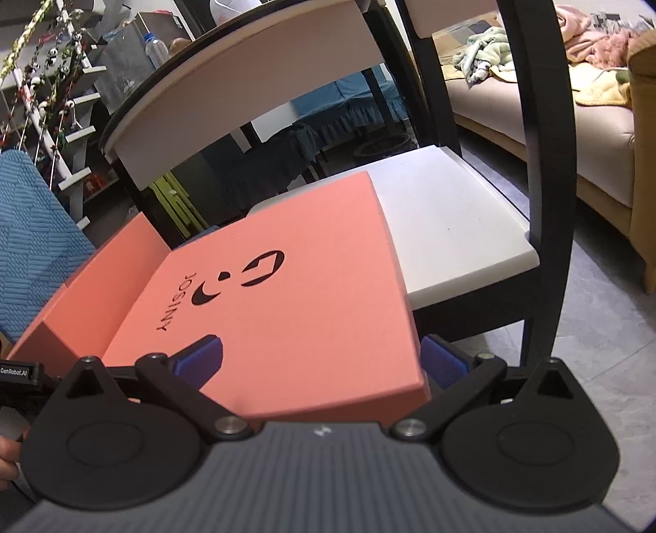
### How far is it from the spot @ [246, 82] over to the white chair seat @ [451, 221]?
Close to 0.510 metres.

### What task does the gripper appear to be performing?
The gripper appears to be handling a coral-coloured box, possibly picking it up from or placing it on a chair.

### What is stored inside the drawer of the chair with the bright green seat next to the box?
The chair next to the box has a white seat rather than a green one, and no drawer is visible on it.

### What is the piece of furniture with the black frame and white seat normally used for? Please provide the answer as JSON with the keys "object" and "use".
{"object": "chair", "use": "sitting on"}

